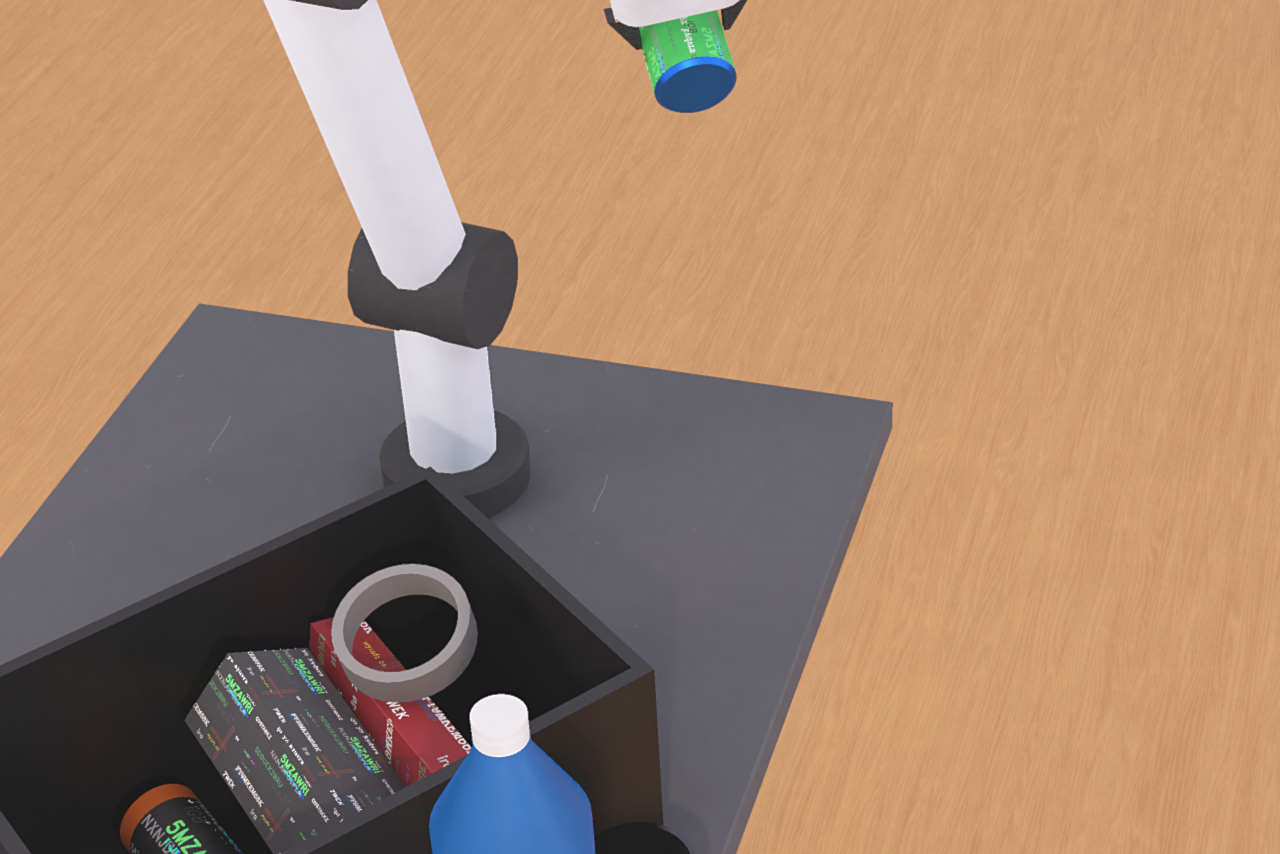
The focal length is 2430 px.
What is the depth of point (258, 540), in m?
1.88
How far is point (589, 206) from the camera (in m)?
3.90
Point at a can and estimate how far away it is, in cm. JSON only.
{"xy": [688, 62], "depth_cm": 210.0}
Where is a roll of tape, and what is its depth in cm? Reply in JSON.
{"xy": [389, 589], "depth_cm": 160.1}
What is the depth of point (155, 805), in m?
1.58
